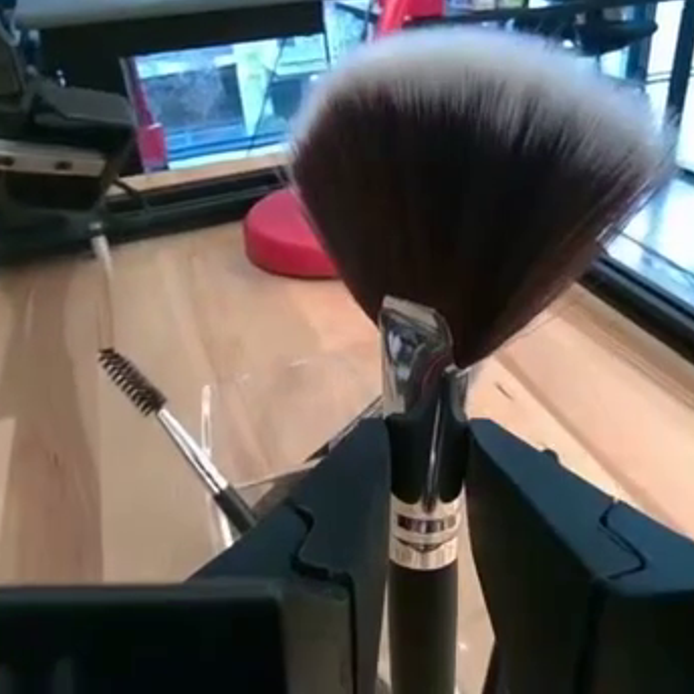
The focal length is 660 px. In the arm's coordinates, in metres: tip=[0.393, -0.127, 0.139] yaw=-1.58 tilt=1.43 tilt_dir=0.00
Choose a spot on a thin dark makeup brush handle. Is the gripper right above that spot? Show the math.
Thin dark makeup brush handle: at (422, 592)
Going straight down, the gripper lands at: (437, 443)
Error right in the picture ≈ -0.005 m
Error up in the picture ≈ -0.013 m
Picture right, in the arm's axes = (cos(yaw), sin(yaw)) = (cos(-1.58), sin(-1.58)) = (-0.009, -1.000)
Picture up, in the arm's axes = (-sin(yaw), cos(yaw)) = (1.000, -0.009)
Move = error right · picture right + error up · picture up = -0.005 · (-0.009, -1.000) + (-0.013) · (1.000, -0.009) = (-0.013, 0.005) m
Goal = tip + move = (0.393, -0.127) + (-0.013, 0.005) = (0.380, -0.122) m
Length of the move = √((-0.013)² + 0.005²) = 0.014 m
Lined up (within 0.02 m)? 0.014 < 0.02, so yes
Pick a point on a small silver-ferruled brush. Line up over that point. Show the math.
Small silver-ferruled brush: at (210, 475)
Going straight down, the gripper lands at: (437, 443)
Error right in the picture ≈ -0.065 m
Error up in the picture ≈ 0.062 m, ignoring height (the point only appears below the landing spot because of the viewpoint)
Picture right, in the arm's axes = (cos(yaw), sin(yaw)) = (cos(-1.58), sin(-1.58)) = (-0.009, -1.000)
Picture up, in the arm's axes = (-sin(yaw), cos(yaw)) = (1.000, -0.009)
Move = error right · picture right + error up · picture up = -0.065 · (-0.009, -1.000) + 0.062 · (1.000, -0.009) = (0.063, 0.064) m
Goal = tip + move = (0.393, -0.127) + (0.063, 0.064) = (0.456, -0.063) m
Length of the move = √(0.063² + 0.064²) = 0.090 m
Already lined up (within 0.02 m)? 0.090 ≥ 0.02, so no
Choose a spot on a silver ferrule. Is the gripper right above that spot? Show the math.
Silver ferrule: at (180, 434)
Going straight down, the gripper lands at: (437, 443)
Error right in the picture ≈ -0.073 m
Error up in the picture ≈ 0.068 m
Picture right, in the arm's axes = (cos(yaw), sin(yaw)) = (cos(-1.58), sin(-1.58)) = (-0.009, -1.000)
Picture up, in the arm's axes = (-sin(yaw), cos(yaw)) = (1.000, -0.009)
Move = error right · picture right + error up · picture up = -0.073 · (-0.009, -1.000) + 0.068 · (1.000, -0.009) = (0.069, 0.072) m
Goal = tip + move = (0.393, -0.127) + (0.069, 0.072) = (0.462, -0.055) m
Length of the move = √(0.069² + 0.072²) = 0.100 m
Lined up (within 0.02 m)? 0.100 ≥ 0.02, so no
